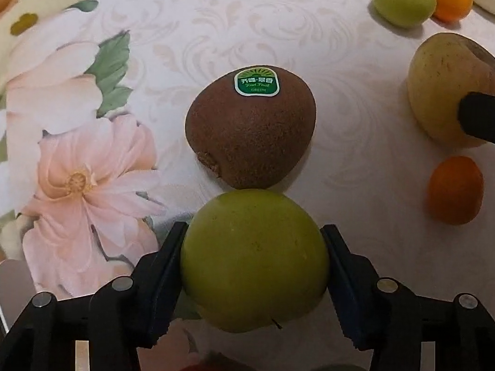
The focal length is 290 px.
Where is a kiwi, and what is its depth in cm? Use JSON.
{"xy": [251, 124], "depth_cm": 10.9}
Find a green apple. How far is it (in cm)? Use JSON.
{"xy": [254, 254], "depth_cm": 8.0}
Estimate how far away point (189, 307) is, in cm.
11.5
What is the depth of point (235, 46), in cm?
17.5
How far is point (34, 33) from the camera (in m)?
0.174
